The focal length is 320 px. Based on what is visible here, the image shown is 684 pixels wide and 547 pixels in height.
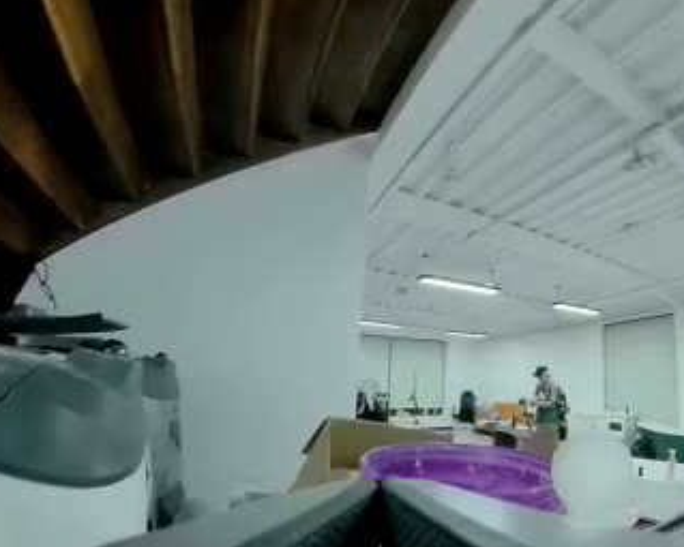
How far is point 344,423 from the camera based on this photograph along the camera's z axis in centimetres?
96.9

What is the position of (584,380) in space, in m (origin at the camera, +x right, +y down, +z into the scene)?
(4.146, 1.738, 4.464)

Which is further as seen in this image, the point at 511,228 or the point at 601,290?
the point at 601,290

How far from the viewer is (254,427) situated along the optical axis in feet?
4.46

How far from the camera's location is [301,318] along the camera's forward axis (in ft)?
5.12

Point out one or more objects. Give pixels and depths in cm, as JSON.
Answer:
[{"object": "tub", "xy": [474, 475], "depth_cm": 26.4}]

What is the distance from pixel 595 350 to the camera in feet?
14.87

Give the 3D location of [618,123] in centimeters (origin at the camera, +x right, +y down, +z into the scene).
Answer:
(162.3, -97.4, 151.0)

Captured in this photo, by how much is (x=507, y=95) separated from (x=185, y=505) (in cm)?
251.7

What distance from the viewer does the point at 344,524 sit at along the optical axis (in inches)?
3.01

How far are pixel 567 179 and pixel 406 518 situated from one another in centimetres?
274.6

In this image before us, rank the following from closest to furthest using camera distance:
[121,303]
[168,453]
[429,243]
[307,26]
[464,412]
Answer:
[168,453], [307,26], [121,303], [429,243], [464,412]

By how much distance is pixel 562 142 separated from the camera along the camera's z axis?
1797mm

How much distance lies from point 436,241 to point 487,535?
11.079 feet

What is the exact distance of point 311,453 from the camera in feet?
3.18

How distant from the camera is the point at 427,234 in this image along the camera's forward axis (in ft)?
10.39

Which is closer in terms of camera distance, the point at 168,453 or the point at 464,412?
the point at 168,453

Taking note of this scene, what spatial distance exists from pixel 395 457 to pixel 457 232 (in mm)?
2937
